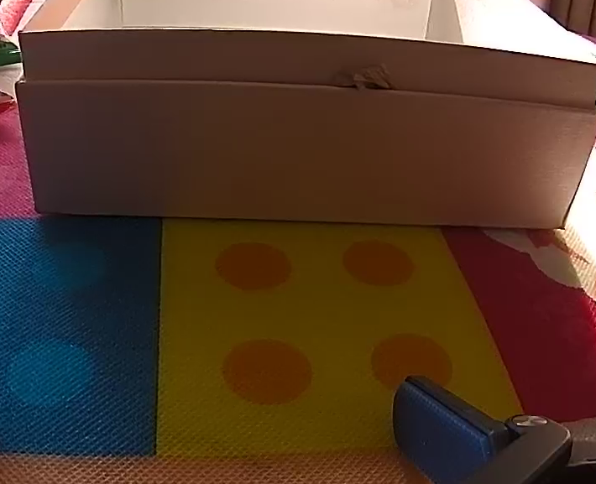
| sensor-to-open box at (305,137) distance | 19.3 cm. |
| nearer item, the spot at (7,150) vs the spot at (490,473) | The spot at (490,473). |
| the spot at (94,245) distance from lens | 19.8 cm. |
